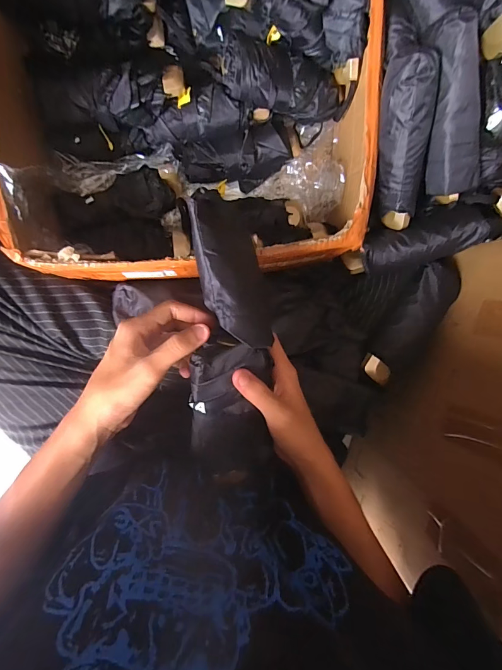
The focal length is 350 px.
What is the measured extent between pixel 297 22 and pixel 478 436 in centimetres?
50.2

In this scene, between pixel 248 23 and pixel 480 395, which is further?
pixel 248 23

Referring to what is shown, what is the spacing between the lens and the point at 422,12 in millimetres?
376

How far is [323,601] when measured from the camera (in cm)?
24.8

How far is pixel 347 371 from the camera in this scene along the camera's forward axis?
0.466 meters

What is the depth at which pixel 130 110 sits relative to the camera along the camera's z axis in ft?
1.388

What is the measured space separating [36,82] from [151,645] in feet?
1.921

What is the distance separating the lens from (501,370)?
36.6cm

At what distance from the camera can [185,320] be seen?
32.3 centimetres

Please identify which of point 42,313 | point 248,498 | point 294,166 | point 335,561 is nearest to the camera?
point 335,561

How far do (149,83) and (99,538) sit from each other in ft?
1.540

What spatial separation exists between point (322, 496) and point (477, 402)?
20.0 cm

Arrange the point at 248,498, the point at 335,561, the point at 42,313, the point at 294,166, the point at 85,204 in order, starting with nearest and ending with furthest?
the point at 335,561 < the point at 248,498 < the point at 42,313 < the point at 85,204 < the point at 294,166

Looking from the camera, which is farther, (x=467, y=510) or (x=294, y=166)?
(x=294, y=166)

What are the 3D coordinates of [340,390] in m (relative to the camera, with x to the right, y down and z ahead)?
(0.120, 0.074, 0.471)

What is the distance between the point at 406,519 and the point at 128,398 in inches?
14.66

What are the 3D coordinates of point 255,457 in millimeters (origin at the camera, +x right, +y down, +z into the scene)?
(4, 133, 385)

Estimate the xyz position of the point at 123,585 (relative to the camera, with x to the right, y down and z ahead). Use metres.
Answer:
(-0.080, 0.159, 0.224)

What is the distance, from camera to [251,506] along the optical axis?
1.125 feet

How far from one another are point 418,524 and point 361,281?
30.4 cm

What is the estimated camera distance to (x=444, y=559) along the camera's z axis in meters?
0.365

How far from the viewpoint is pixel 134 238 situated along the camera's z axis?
49.9cm

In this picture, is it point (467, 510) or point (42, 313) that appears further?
point (42, 313)
